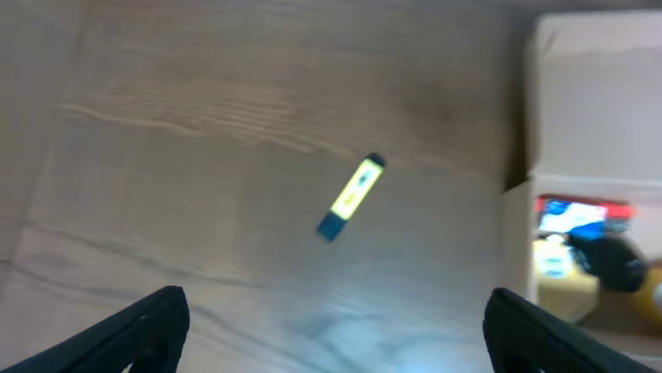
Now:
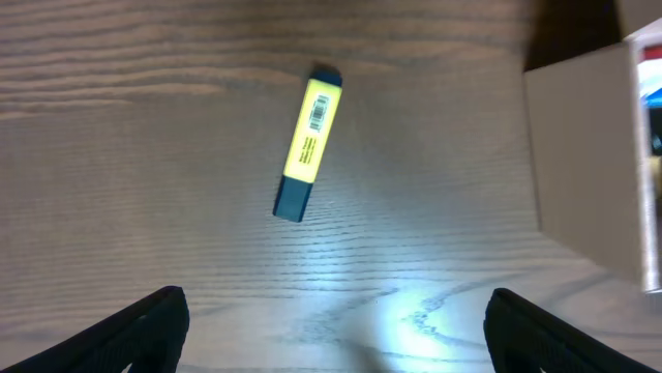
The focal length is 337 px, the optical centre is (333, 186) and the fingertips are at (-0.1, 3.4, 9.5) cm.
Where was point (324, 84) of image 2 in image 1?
[372, 163]
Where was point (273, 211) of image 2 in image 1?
[317, 230]
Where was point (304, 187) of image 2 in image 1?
[341, 220]
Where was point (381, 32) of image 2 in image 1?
[416, 145]
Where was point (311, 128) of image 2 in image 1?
[357, 186]
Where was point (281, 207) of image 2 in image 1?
[322, 229]
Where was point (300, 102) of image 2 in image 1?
[355, 169]
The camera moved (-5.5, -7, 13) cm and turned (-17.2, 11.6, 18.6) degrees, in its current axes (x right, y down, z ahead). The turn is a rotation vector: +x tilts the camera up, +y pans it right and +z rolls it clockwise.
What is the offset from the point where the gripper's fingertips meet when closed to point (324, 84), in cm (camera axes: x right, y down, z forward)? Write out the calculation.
In image 1: (372, 163)
Lens distortion: small
Without the rotation = (372, 163) rotated by (17.2, -11.6, -18.6) degrees = (277, 57)
Shift in x = 277 - 324 = -47 px
Pixels from centre = 277 - 333 = -56 px
Depth = (focal length × move right - pixels from centre × move ahead) / shift = (337 × (-5.5) - (-56) × 13) / (-47) = (-1853.5 - (-728)) / (-47) = -1125.5 / (-47) = 23.9 cm
Right of the camera = (x - centre x) × depth / focal length = (324 - 333) × 23.9 / 337 = -0.6 cm
Down from the camera = (y - centre y) × depth / focal length = (84 - 186) × 23.9 / 337 = -7.2 cm
Offset = (right, down, depth) - fingertips = (-0.6, -7.2, 23.9) - (-0.1, 3.4, 9.5) = (-0.5, -10.6, 14.4) cm
Would the fingertips close on that exact spot? no
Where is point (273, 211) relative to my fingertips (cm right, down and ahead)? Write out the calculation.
In image 1: (317, 230)
Lens distortion: small
Without the rotation = (317, 230) rotated by (17.2, -11.6, -18.6) degrees = (246, 144)
Shift in y = 144 - 211 = -67 px
Pixels from centre = 144 - 186 = -42 px
Depth = (focal length × move down - pixels from centre × move ahead) / shift = (337 × (-7) - (-42) × 13) / (-67) = (-2359 - (-546)) / (-67) = -1813 / (-67) = 27.1 cm
Right of the camera = (x - centre x) × depth / focal length = (273 - 333) × 27.1 / 337 = -4.8 cm
Down from the camera = (y - centre y) × depth / focal length = (211 - 186) × 27.1 / 337 = 2.0 cm
Offset = (right, down, depth) - fingertips = (-4.8, 2.0, 27.1) - (-0.1, 3.4, 9.5) = (-4.7, -1.4, 17.6) cm
Would the fingertips close on that exact spot? no
